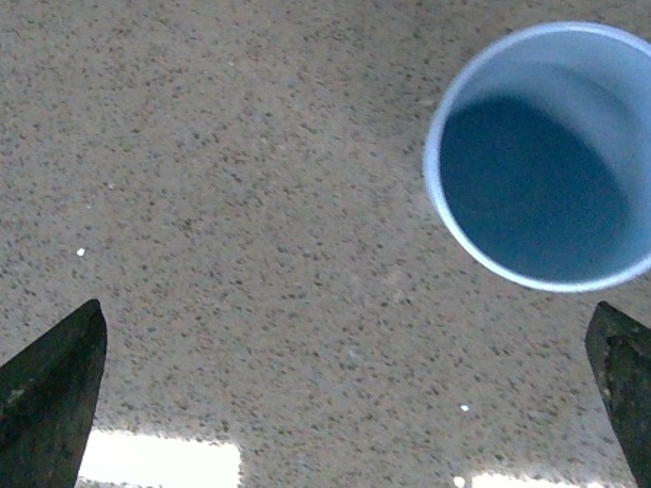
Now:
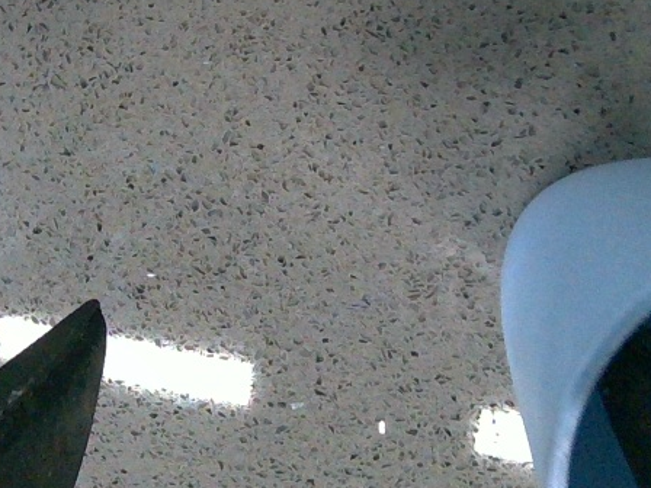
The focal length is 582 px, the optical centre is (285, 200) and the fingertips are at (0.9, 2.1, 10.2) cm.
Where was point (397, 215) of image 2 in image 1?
[360, 151]
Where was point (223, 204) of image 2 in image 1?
[245, 156]
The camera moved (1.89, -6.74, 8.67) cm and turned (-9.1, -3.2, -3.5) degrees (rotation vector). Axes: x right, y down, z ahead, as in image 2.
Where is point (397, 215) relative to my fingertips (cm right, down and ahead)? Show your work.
In image 1: (360, 151)
Lens distortion: small
Without the rotation = (360, 151) rotated by (9.1, 3.2, 3.5) degrees = (402, 61)
Disparity in y = 61 - 215 = -154 px
Pixels from centre = 61 - 200 = -139 px
Depth = (focal length · move down - pixels from centre · move ahead) / disparity = (582 · (-6.74) - (-139) · 8.67) / (-154) = (-3922.68 - (-1205.13)) / (-154) = -2717.55 / (-154) = 17.6 cm
Right of the camera = (x - centre x) · depth / focal length = (397 - 285) · 17.6 / 582 = 3.4 cm
Down from the camera = (y - centre y) · depth / focal length = (215 - 200) · 17.6 / 582 = 0.5 cm
Offset = (right, down, depth) - fingertips = (3.4, 0.5, 17.6) - (0.9, 2.1, 10.2) = (2.5, -1.6, 7.4) cm
Is that point where the fingertips would close? no
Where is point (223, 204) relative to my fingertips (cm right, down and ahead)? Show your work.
In image 1: (245, 156)
Lens distortion: small
Without the rotation = (245, 156) rotated by (9.1, 3.2, 3.5) degrees = (283, 60)
Disparity in y = 60 - 204 = -144 px
Pixels from centre = 60 - 200 = -140 px
Depth = (focal length · move down - pixels from centre · move ahead) / disparity = (582 · (-6.74) - (-140) · 8.67) / (-144) = (-3922.68 - (-1213.8)) / (-144) = -2708.88 / (-144) = 18.8 cm
Right of the camera = (x - centre x) · depth / focal length = (223 - 285) · 18.8 / 582 = -2.0 cm
Down from the camera = (y - centre y) · depth / focal length = (204 - 200) · 18.8 / 582 = 0.1 cm
Offset = (right, down, depth) - fingertips = (-2.0, 0.1, 18.8) - (0.9, 2.1, 10.2) = (-2.9, -2.0, 8.6) cm
Is that point where the fingertips would close? no
